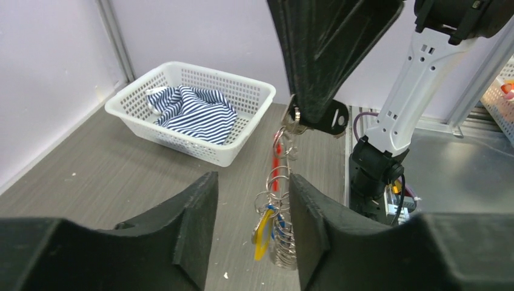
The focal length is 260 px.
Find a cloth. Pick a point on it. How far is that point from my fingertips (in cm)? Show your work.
Where the fingertips would meet: at (252, 178), depth ≈ 14.9 cm
Cloth: at (194, 112), depth ≈ 66.6 cm
Ahead = object depth − fingertip depth = 66.6 − 14.9 = 51.7 cm
Right of the fingertips ≈ -15.6 cm
Down from the fingertips ≈ -10.6 cm
Total distance = √(ahead² + right² + down²) = √(51.7² + (-15.6)² + (-10.6)²) = 55.0 cm
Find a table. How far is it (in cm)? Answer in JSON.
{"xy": [109, 176], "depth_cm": 58.5}
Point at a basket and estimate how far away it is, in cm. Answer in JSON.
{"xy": [188, 145], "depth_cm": 57.2}
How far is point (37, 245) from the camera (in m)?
0.033
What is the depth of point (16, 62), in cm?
56.4
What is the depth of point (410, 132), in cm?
42.4
